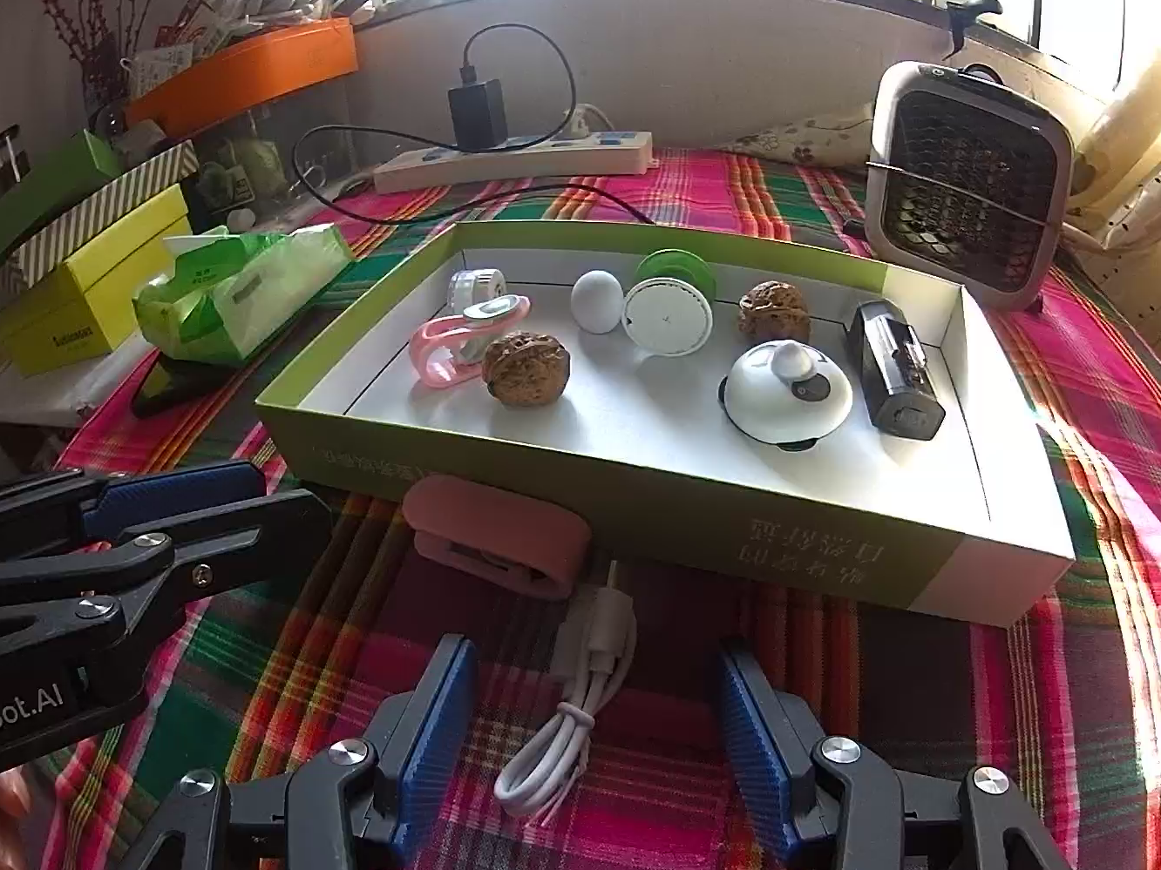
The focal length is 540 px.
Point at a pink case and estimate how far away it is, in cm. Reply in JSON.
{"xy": [516, 542], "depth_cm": 12.6}
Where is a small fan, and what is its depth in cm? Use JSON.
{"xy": [972, 161], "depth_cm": 17.8}
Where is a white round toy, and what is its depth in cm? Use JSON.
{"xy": [599, 299], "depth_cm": 19.9}
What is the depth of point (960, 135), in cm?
17.2
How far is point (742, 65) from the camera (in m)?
0.390
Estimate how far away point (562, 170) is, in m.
0.382
